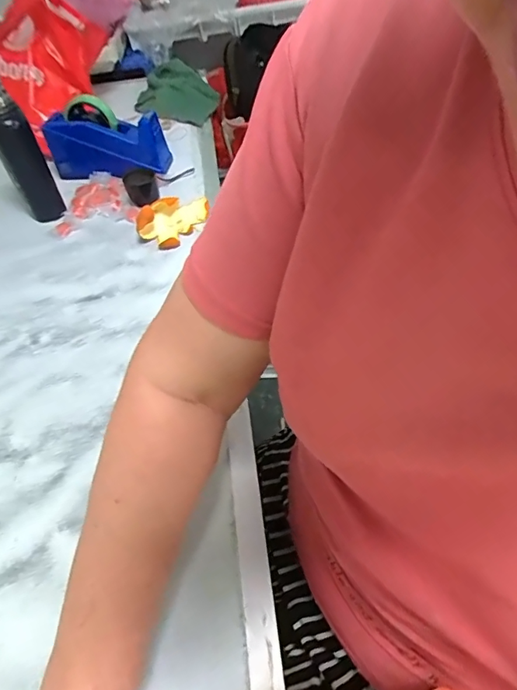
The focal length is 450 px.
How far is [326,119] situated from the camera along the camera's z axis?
192 mm

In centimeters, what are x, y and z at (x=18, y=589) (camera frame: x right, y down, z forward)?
(-20.1, 20.5, 38.1)

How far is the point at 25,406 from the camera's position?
1.650 feet

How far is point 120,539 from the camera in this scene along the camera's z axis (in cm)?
29.0

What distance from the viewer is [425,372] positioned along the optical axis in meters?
0.198

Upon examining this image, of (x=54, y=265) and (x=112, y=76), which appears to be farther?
(x=112, y=76)

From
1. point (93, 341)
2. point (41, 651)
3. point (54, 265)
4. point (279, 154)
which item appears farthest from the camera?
point (54, 265)

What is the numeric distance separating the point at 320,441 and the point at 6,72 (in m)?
0.963

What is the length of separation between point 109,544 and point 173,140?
2.622 feet

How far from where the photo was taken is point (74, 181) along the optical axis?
0.814 m

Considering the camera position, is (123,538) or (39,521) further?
(39,521)

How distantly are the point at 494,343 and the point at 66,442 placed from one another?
0.427m

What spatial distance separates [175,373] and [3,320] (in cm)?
41.0

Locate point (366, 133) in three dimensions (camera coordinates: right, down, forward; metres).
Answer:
(0.043, -0.085, 0.182)

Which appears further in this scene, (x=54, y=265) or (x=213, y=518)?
(x=54, y=265)

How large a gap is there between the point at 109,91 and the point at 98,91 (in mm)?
62

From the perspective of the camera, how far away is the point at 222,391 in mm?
319

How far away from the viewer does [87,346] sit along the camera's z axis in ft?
1.835

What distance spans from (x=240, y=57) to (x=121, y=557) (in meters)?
1.025

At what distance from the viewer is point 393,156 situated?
0.179 meters

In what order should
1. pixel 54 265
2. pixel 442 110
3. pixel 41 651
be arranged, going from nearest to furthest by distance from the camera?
pixel 442 110
pixel 41 651
pixel 54 265

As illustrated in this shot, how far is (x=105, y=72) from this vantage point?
1135 mm

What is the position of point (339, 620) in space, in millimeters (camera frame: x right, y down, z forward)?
(68, 232, 381)
